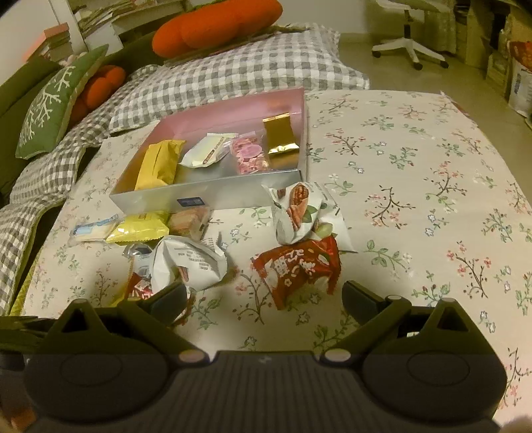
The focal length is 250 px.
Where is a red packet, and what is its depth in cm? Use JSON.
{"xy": [285, 268], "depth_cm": 18.6}
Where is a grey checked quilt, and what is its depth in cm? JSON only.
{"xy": [283, 60], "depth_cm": 40.6}
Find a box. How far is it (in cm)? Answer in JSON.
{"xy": [216, 185], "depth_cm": 24.7}
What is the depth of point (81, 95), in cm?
53.6
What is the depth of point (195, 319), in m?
0.203
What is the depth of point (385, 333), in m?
0.064
